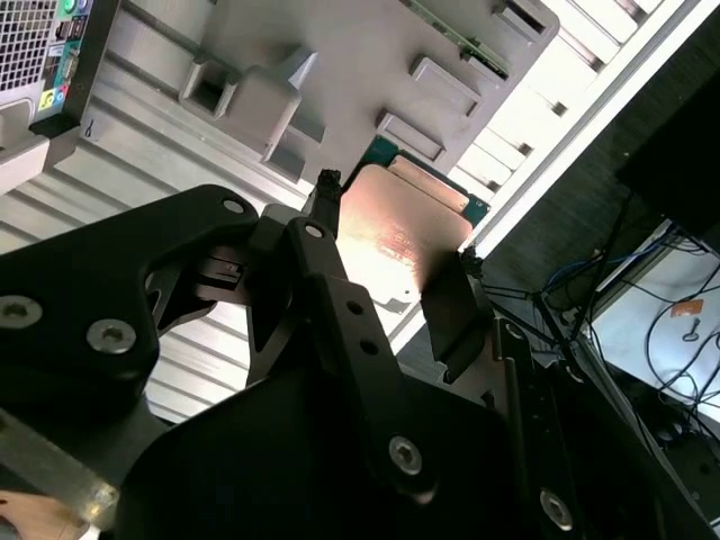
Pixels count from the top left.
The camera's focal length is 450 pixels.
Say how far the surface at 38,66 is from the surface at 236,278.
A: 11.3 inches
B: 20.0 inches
A
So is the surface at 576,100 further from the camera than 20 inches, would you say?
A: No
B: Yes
A
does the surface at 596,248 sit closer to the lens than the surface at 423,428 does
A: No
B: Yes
A
